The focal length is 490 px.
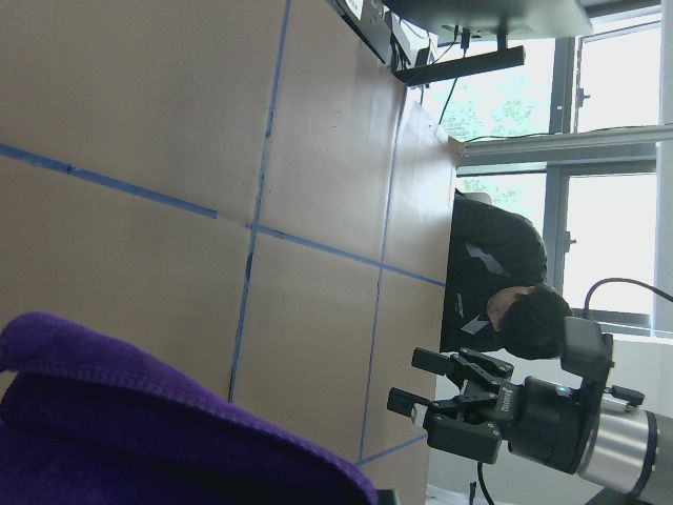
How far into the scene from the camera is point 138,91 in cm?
50.2

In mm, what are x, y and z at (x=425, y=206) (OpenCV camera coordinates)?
(187, -103, 1033)

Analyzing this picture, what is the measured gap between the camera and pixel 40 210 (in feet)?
1.398

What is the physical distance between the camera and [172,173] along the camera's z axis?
532 millimetres

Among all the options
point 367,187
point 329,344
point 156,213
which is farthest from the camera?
point 367,187

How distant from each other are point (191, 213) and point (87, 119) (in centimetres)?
14.2

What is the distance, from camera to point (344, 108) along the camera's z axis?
2.660 feet

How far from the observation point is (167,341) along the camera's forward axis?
523mm

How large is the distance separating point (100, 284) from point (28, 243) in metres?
0.073

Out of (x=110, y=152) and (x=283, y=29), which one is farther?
(x=283, y=29)

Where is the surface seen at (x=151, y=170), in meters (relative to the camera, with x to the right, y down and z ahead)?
(-0.193, -0.088, 0.511)

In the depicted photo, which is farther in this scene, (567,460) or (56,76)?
(56,76)

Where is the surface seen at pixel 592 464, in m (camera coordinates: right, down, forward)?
(0.197, 0.161, 0.376)

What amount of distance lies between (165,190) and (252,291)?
179mm

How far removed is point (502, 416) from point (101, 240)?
15.66 inches

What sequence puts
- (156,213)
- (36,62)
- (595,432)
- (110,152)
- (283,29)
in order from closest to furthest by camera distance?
(595,432)
(36,62)
(110,152)
(156,213)
(283,29)

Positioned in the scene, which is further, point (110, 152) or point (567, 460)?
point (110, 152)

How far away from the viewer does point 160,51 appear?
0.526 m

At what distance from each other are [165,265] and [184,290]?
0.120 feet

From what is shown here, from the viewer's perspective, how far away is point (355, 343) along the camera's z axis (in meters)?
0.845

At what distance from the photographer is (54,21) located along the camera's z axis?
441 millimetres

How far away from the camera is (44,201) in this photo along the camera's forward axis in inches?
16.90

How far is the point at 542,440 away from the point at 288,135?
0.493 meters
